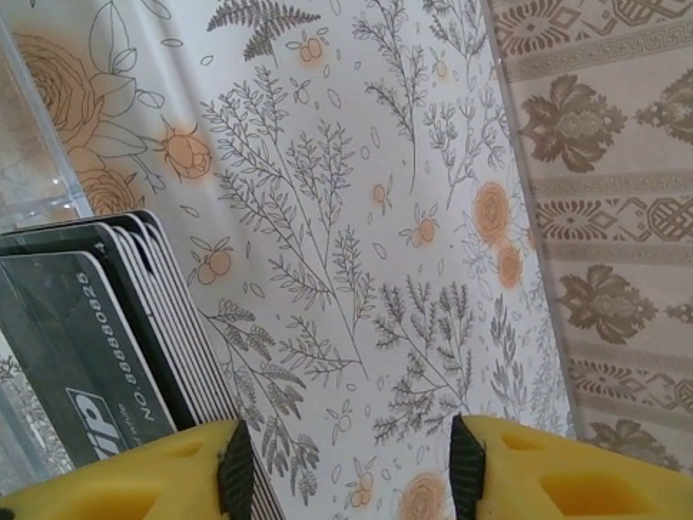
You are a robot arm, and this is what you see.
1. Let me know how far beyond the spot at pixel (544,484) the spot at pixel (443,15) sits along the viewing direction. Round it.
The spot at pixel (443,15) is farther by 25 centimeters.
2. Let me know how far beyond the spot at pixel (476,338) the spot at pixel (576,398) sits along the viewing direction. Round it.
The spot at pixel (576,398) is farther by 13 centimeters.
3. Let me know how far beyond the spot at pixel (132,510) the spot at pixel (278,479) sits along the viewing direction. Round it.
The spot at pixel (278,479) is farther by 18 centimeters.
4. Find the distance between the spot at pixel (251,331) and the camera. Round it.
It's about 24 centimeters away.
